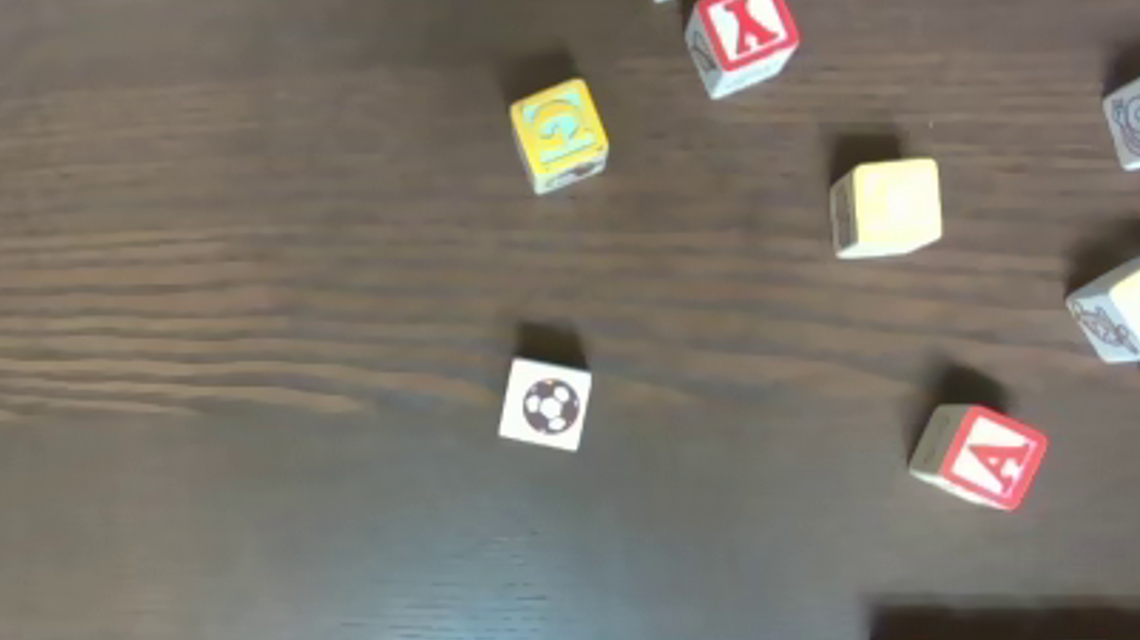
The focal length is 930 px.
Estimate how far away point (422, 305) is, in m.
0.388
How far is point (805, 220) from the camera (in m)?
0.370
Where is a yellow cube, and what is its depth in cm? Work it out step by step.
Position in the image: (561, 137)
Edges: (542, 91), (577, 181)
Span in pixels = √((577 - 542)² + (181 - 91)²) = 97 px
Actual span ≈ 3.7 cm
Depth = focal length × actual span / span in pixels = 930 × 3.7 / 97 = 35.5 cm
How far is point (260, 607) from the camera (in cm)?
39.7
